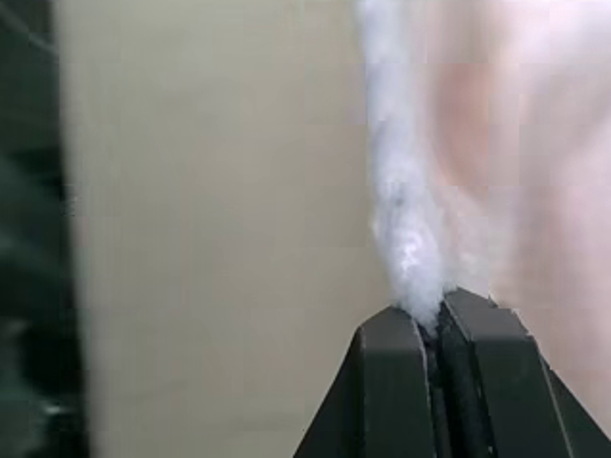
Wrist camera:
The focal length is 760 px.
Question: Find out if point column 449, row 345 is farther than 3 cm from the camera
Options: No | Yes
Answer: Yes

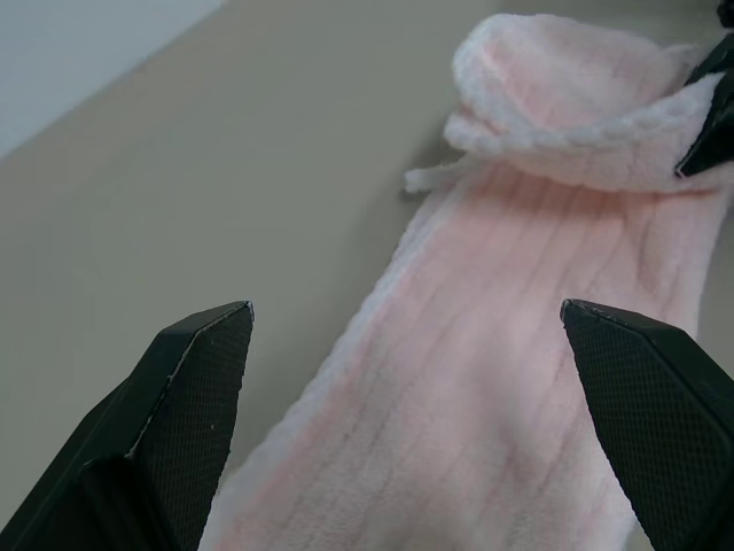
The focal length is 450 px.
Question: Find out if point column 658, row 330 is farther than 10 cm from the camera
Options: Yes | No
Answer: No

